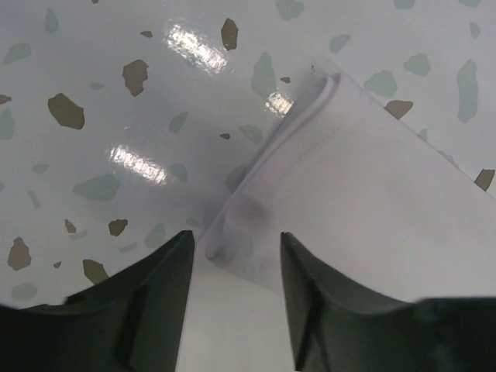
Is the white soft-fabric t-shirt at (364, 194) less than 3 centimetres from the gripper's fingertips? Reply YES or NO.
NO.

